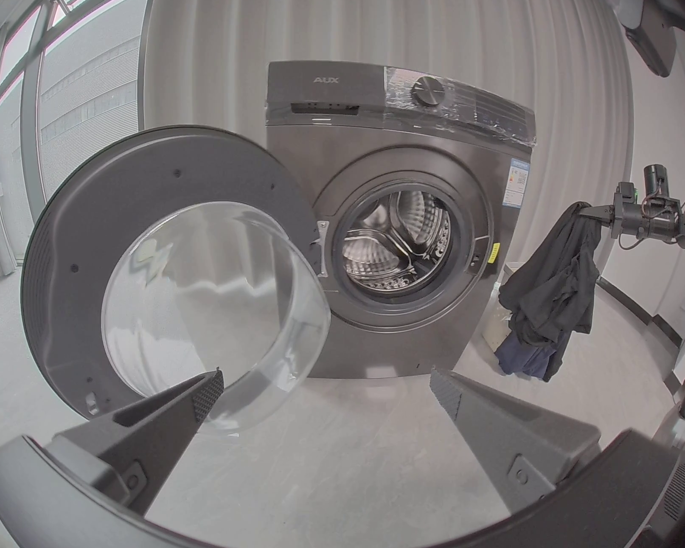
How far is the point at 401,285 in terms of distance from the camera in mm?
642

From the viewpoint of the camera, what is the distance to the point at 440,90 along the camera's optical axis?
0.985ft

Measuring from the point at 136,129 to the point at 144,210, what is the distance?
1.10m

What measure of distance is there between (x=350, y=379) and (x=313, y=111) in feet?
2.45

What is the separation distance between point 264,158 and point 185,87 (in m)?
0.88

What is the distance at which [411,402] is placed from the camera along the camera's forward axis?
2.101 ft

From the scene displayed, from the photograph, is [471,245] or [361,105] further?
[471,245]

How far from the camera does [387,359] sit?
0.66 m

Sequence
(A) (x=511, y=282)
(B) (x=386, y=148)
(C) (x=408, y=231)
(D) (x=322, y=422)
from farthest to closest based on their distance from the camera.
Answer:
(C) (x=408, y=231), (D) (x=322, y=422), (A) (x=511, y=282), (B) (x=386, y=148)

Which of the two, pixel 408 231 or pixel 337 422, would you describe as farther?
pixel 408 231

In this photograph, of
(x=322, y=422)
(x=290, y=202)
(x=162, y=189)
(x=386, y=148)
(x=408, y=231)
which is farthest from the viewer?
(x=408, y=231)

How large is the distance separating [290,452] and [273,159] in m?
0.66

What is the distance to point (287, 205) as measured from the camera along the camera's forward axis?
30.6 centimetres

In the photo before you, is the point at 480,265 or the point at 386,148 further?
the point at 480,265

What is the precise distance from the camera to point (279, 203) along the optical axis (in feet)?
0.96

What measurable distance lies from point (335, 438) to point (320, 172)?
0.66m

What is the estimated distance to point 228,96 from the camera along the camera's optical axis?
2.101 feet

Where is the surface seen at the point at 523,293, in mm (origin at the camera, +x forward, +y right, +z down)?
(425, 415, 48)

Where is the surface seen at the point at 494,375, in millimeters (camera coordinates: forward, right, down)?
(723, 591, 397)

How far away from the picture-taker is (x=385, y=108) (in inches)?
12.65

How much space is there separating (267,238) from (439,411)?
2.351 feet

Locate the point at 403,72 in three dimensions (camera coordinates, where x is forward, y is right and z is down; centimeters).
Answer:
(29.8, 11.8, -35.8)

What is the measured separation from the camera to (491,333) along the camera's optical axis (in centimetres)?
83.5
